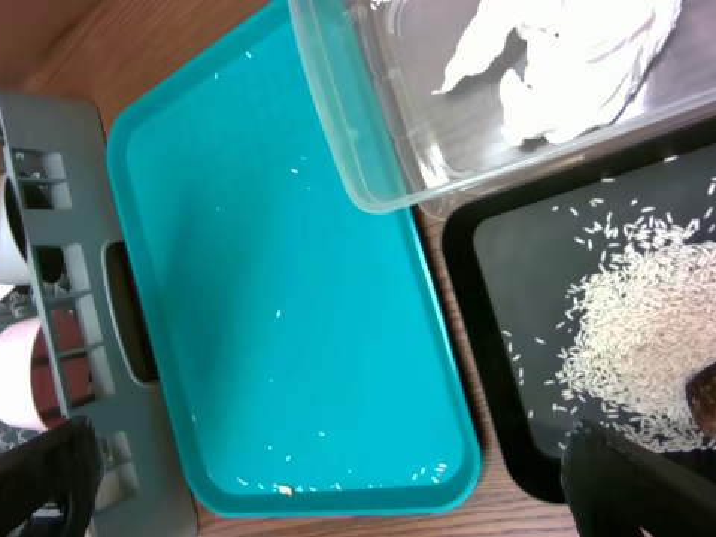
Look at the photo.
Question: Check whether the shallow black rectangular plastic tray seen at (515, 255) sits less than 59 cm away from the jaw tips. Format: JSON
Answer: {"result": true}

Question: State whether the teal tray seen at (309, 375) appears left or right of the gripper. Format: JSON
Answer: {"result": "left"}

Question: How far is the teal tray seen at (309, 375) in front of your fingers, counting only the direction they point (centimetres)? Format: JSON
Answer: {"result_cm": 26.4}

